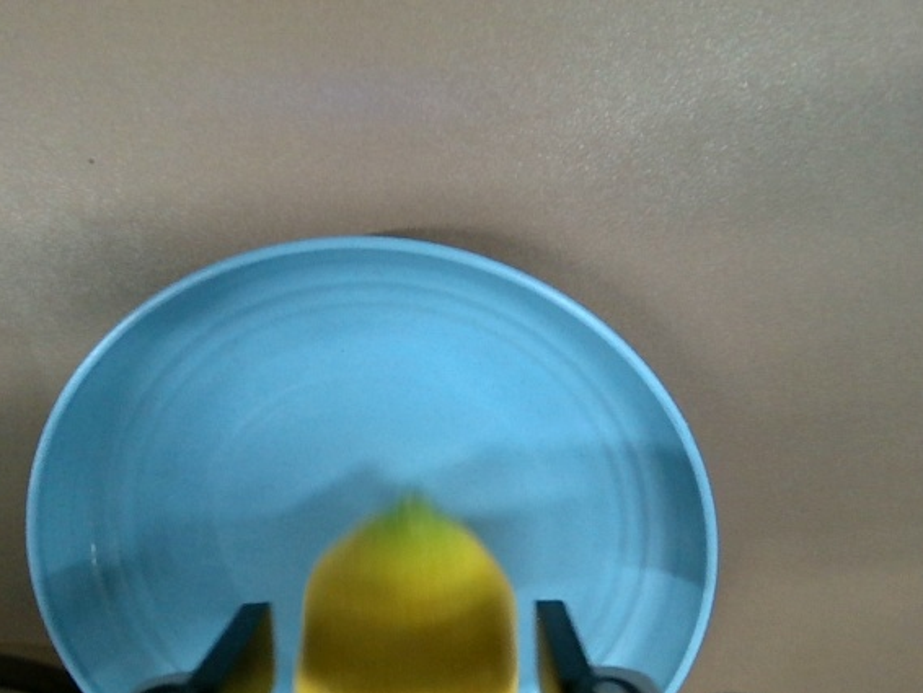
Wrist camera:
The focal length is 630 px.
Straight-line distance, gripper fingertips to the lemon at (408,653) in millimetres? Number only.
Answer:
24
